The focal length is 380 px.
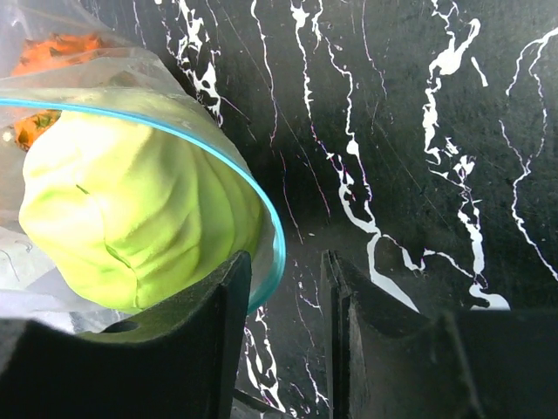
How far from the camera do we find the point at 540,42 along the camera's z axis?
11.3cm

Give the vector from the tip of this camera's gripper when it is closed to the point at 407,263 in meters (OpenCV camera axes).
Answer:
(0.056, 0.006, 0.019)

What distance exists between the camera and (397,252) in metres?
0.171

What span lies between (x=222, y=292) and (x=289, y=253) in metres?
0.130

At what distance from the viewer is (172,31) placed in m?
0.272

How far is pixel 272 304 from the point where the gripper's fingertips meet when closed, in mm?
116

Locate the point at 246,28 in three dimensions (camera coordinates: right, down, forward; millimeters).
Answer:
(-18, -101, 214)

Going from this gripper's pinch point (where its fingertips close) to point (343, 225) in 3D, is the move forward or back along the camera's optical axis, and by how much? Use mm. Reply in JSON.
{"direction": "forward", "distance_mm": 43}

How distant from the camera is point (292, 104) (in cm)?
20.0

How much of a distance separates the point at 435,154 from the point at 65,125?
0.136 meters

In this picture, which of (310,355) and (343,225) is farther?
(310,355)

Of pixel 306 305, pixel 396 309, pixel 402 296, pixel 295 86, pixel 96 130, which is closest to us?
pixel 396 309

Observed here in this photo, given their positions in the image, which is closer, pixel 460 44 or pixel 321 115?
pixel 460 44

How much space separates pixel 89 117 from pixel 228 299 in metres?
0.079

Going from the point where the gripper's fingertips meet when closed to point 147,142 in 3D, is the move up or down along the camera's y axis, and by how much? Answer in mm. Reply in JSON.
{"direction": "up", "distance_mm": 41}

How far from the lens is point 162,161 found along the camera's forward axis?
132 millimetres

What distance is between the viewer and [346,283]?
10.2 cm

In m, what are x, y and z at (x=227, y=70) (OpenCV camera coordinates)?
(-0.031, -0.085, 0.235)

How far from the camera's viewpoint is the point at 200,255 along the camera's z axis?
0.144 metres

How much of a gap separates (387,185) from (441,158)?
2.8 cm

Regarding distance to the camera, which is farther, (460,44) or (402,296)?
(402,296)

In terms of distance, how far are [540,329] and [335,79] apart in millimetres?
160

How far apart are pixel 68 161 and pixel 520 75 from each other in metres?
0.151

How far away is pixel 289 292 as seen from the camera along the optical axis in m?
0.239

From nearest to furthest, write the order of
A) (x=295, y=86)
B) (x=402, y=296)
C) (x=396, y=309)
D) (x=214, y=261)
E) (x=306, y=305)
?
(x=396, y=309) → (x=214, y=261) → (x=402, y=296) → (x=295, y=86) → (x=306, y=305)

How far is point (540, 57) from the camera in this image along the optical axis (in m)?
0.113

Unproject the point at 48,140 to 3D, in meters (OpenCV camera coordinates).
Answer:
(-0.078, -0.023, 0.134)
